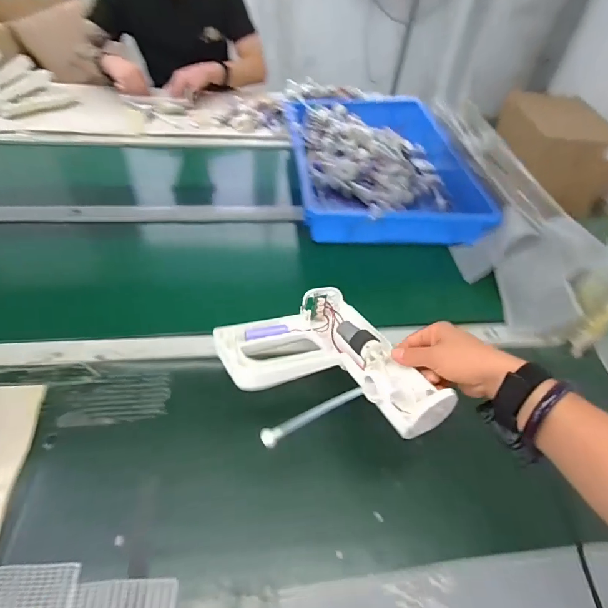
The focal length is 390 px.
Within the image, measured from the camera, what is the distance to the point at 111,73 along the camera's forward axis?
1131 mm

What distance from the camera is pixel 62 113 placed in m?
1.095

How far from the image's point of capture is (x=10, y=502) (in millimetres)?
427

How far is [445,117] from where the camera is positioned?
97.7 cm

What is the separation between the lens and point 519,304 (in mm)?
667

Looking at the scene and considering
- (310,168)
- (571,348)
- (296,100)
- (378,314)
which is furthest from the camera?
(296,100)

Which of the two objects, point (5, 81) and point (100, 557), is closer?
point (100, 557)

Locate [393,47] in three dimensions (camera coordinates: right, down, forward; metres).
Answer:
(0.539, -1.542, 2.376)

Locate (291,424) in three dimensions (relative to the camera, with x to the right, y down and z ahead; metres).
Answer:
(-0.013, 0.122, 0.402)

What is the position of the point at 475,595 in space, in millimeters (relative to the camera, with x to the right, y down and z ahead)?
(175, 297, 403)

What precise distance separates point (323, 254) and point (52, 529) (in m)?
0.579

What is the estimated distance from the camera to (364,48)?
8.096 ft

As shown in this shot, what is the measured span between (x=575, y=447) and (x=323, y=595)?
0.279 metres

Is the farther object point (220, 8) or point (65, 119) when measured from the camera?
point (220, 8)

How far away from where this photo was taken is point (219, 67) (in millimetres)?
1242

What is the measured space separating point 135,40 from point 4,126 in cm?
57.0

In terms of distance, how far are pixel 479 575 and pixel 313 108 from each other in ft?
3.423

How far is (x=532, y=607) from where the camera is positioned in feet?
1.297

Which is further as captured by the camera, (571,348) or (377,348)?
(571,348)

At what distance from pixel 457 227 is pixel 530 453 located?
46.0cm

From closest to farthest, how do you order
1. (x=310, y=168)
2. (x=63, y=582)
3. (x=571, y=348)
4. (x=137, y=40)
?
(x=63, y=582)
(x=571, y=348)
(x=310, y=168)
(x=137, y=40)

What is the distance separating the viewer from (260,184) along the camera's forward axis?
6.764 feet

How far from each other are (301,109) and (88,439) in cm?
93.4
